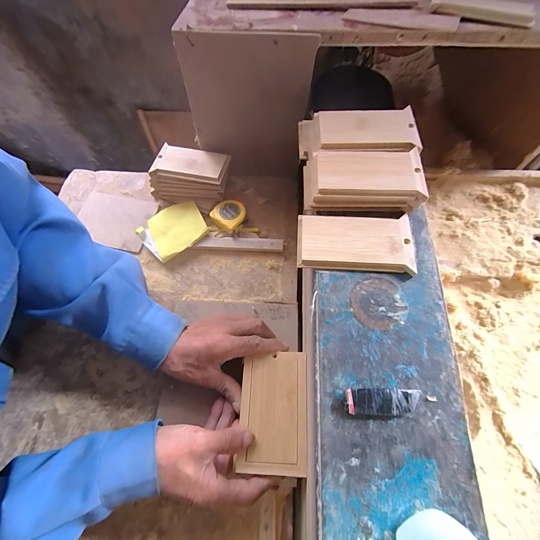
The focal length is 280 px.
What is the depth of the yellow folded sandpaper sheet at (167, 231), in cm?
48.7
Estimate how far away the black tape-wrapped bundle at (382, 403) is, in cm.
24.6
